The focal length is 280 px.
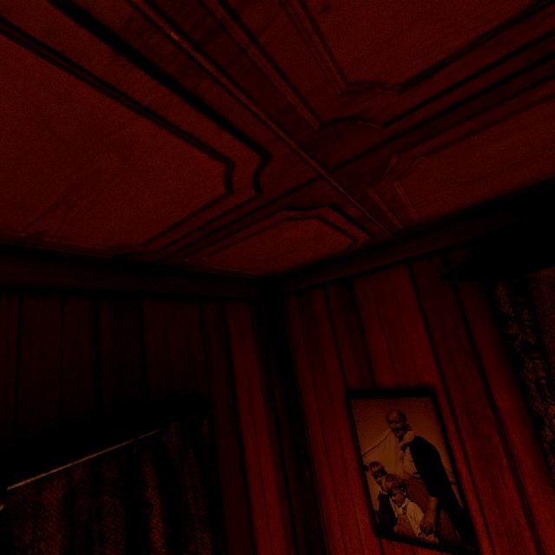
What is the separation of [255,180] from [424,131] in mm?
399

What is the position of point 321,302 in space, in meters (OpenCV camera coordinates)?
(0.25, 0.14, 1.60)

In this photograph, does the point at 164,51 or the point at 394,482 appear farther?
the point at 394,482

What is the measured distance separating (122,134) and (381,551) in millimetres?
1902

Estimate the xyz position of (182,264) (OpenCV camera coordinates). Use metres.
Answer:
(-0.41, -0.06, 1.19)

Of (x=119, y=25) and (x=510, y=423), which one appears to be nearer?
(x=119, y=25)

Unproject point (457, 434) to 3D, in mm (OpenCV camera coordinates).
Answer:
(767, 671, 1184)

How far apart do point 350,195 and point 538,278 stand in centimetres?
69

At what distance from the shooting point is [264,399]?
60.3 inches

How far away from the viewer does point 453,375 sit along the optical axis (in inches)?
47.7

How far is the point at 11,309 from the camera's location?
79 cm

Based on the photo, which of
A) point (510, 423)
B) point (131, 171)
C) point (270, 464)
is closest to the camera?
point (131, 171)

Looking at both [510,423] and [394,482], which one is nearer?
[510,423]

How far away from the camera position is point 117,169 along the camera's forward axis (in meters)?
0.57

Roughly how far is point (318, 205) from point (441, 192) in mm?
441

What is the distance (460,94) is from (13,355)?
1.25 meters

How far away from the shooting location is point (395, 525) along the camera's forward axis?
1275 millimetres

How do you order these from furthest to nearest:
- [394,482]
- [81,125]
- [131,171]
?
[394,482], [131,171], [81,125]

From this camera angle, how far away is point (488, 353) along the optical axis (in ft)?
3.77

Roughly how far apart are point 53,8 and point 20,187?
0.40 meters

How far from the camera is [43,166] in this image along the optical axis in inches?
20.8

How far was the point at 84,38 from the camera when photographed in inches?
13.4

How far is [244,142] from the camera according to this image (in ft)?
1.82
